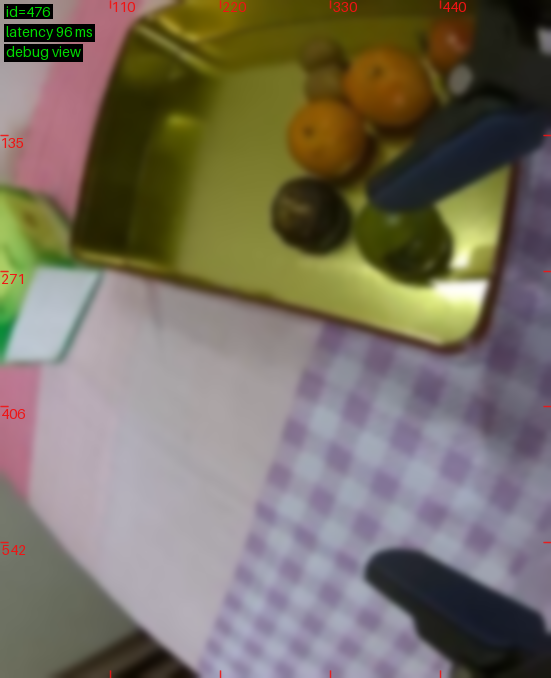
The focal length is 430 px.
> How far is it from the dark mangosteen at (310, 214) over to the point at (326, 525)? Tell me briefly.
Best guess: 15.2 centimeters.
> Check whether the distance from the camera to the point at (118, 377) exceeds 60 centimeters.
no
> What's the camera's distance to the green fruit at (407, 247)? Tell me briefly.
Approximately 16.0 centimeters.
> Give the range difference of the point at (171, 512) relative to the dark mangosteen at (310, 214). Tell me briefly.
by 7.4 centimeters
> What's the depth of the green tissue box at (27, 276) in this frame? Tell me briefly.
The green tissue box at (27, 276) sits about 25.6 centimeters away.
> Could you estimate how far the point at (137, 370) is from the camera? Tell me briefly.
Its depth is about 28.0 centimeters.
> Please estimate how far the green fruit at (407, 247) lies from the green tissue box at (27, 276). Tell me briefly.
Roughly 23.7 centimeters in a straight line.
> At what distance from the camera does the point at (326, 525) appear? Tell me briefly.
Estimated at 20.7 centimeters.
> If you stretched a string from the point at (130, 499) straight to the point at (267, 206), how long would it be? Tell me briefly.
I'd say 22.2 centimeters.
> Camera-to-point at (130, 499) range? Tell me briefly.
The point at (130, 499) sits about 28.8 centimeters away.
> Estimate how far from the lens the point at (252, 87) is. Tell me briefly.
The point at (252, 87) sits about 23.2 centimeters away.
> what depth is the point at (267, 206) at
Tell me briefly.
Estimated at 22.6 centimeters.
